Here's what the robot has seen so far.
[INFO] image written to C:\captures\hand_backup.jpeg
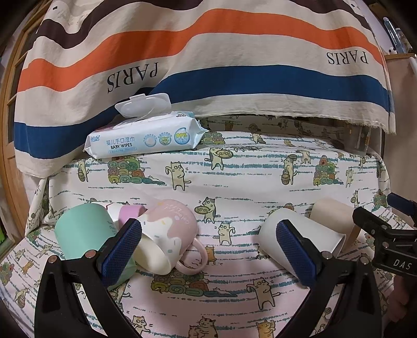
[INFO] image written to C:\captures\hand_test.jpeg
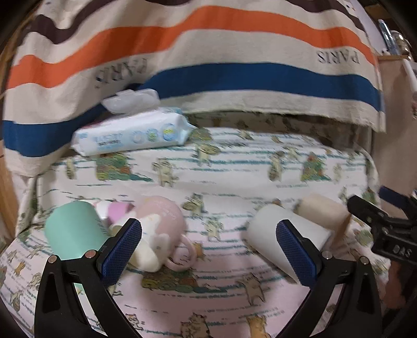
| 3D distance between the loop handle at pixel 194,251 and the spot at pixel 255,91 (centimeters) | 31.0 |
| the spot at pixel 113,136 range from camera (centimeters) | 21.4 |
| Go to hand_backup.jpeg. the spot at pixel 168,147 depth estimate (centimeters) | 24.5 |
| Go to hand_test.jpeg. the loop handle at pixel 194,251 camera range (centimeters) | 21.4 |
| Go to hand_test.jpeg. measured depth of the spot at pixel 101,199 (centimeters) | 26.1 |
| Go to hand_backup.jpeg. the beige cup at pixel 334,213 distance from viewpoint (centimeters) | 20.9 |
